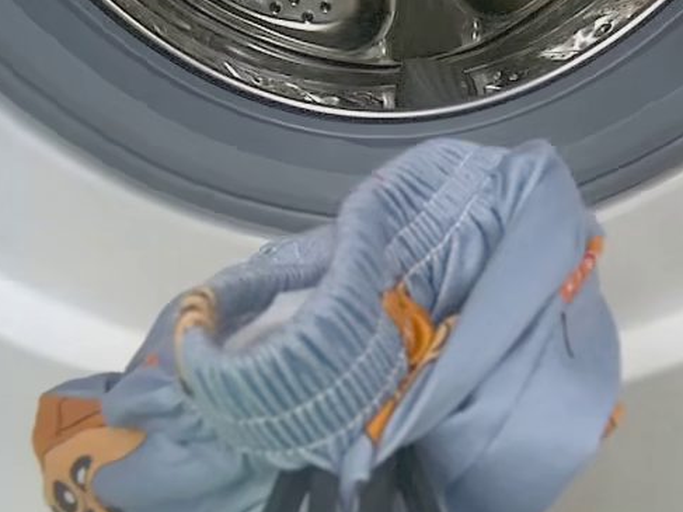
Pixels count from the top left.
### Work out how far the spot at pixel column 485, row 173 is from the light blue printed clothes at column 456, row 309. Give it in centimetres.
2.2

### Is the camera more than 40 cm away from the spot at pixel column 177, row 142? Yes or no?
no

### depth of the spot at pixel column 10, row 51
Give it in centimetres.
19.8

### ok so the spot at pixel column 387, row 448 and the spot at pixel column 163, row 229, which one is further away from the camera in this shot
spot at pixel column 163, row 229

